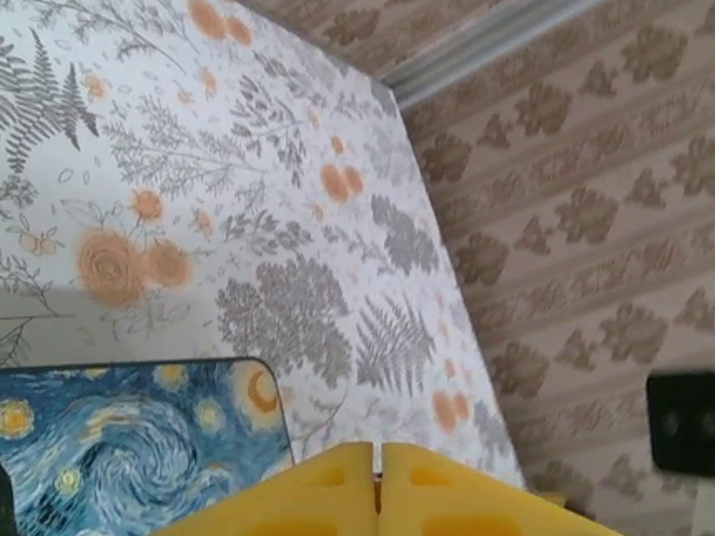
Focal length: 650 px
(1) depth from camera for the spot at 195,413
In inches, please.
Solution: 10.8 in
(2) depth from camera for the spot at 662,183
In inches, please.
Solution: 27.5 in
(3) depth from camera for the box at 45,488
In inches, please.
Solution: 8.3 in
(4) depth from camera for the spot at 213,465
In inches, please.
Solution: 10.7 in
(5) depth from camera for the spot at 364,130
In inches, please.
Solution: 28.0 in
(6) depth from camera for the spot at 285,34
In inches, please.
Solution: 25.0 in
